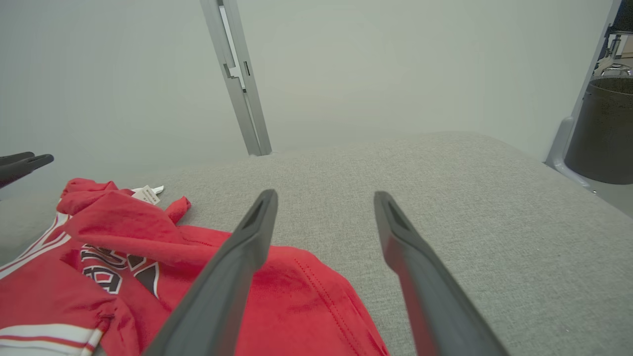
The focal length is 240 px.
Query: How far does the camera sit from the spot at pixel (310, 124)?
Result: About 725 millimeters
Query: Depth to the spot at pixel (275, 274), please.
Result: About 196 millimeters
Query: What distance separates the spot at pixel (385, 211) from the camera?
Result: About 93 millimeters
